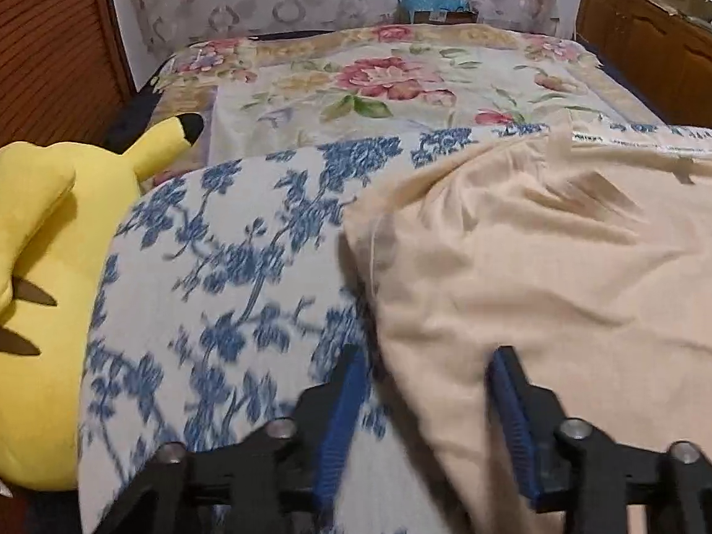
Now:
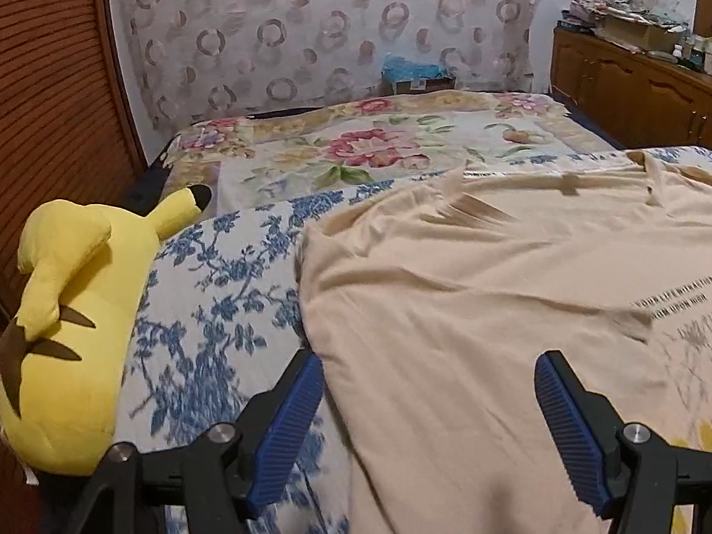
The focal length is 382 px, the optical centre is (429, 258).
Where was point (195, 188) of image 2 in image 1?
[186, 117]
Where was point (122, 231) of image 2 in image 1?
[90, 176]
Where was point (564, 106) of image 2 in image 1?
[595, 57]
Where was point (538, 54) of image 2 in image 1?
[566, 0]
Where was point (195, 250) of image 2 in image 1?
[174, 222]
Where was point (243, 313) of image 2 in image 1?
[255, 350]
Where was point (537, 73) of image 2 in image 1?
[563, 19]
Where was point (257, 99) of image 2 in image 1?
[261, 21]
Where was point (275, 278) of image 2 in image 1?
[304, 283]
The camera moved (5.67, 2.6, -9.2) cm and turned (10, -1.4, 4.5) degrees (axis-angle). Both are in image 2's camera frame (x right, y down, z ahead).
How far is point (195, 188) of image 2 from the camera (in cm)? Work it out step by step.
In image 1: (186, 117)
Lens distortion: too large to triangulate
Depth by eye ~ 56.5 cm
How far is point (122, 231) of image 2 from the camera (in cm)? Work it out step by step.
In image 1: (90, 176)
Lens distortion: too large to triangulate
Depth by eye ~ 39.4 cm
